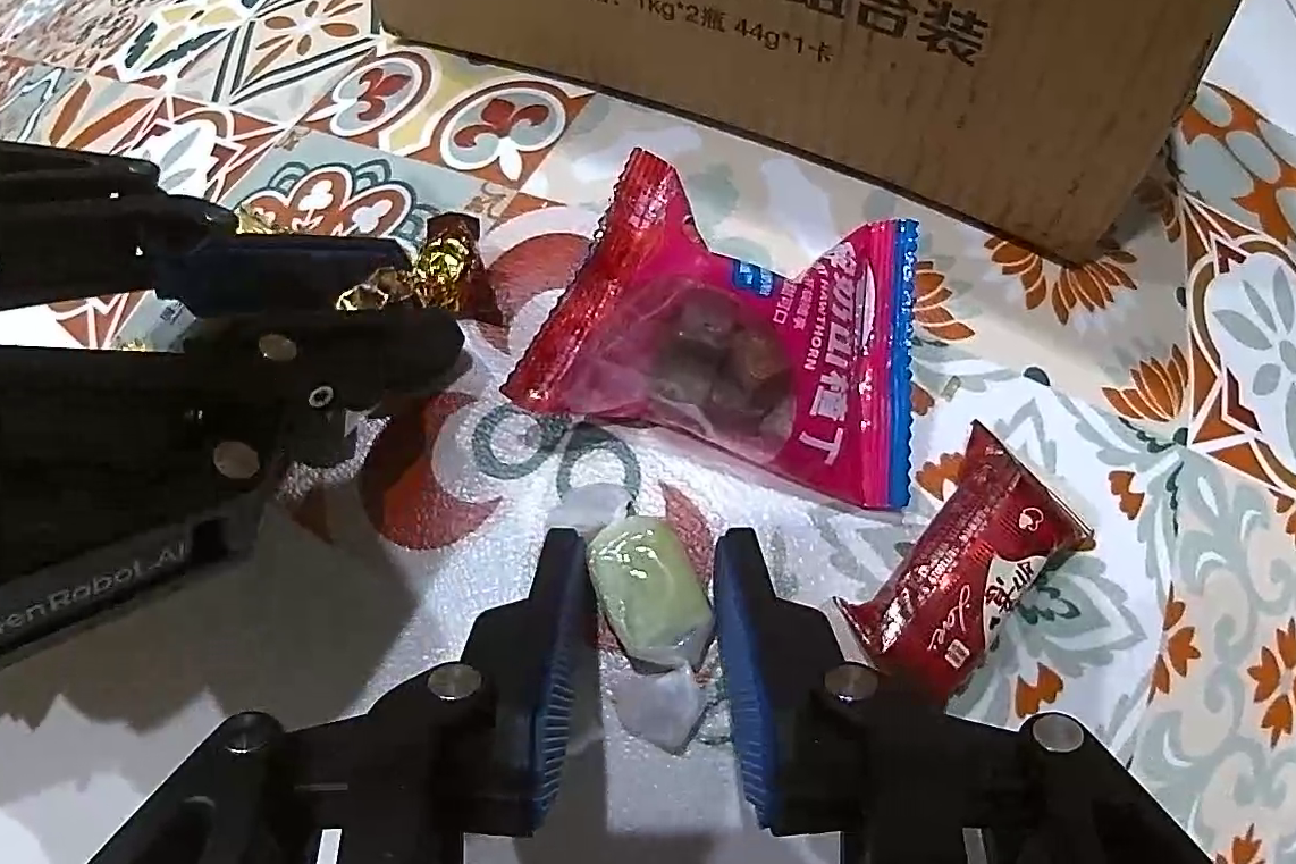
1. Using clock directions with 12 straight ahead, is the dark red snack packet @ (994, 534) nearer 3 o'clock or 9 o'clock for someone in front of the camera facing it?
9 o'clock
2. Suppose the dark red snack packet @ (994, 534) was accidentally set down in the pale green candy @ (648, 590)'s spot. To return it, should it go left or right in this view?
right
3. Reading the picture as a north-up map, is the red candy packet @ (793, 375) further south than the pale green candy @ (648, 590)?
no
